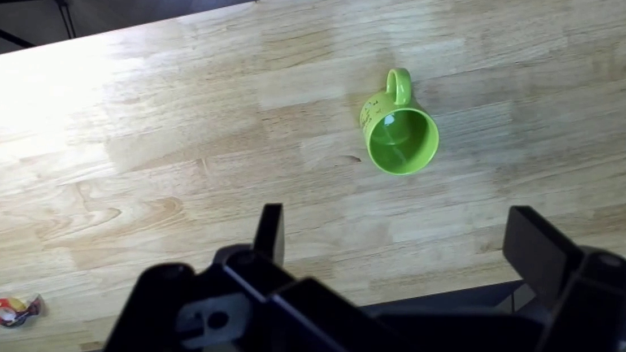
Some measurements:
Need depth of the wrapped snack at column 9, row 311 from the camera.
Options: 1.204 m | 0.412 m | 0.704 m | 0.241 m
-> 0.704 m
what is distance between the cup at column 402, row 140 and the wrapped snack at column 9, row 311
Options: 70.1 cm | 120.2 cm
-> 70.1 cm
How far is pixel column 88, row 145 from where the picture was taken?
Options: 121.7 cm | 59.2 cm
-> 59.2 cm
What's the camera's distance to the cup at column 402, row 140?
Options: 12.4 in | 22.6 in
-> 22.6 in
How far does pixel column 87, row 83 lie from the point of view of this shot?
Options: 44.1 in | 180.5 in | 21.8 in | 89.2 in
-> 21.8 in
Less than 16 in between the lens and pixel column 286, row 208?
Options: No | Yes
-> No
